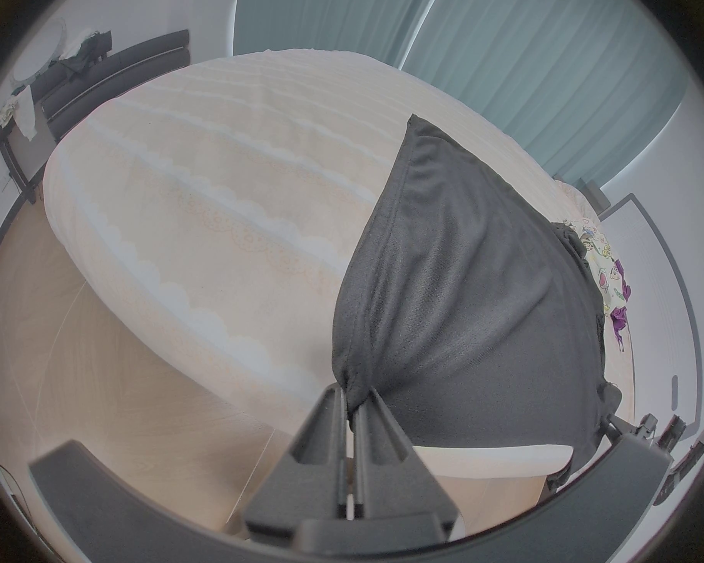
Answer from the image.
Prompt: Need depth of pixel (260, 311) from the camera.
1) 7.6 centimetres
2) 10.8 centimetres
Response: 2

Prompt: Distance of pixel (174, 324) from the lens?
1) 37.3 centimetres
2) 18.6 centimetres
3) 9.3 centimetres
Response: 3

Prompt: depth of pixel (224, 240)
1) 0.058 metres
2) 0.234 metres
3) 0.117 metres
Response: 3

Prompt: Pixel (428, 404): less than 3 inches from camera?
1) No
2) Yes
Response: 1

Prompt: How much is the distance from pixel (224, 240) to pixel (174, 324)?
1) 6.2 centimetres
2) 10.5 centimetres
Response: 1

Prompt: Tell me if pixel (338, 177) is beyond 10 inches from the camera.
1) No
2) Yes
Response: 1

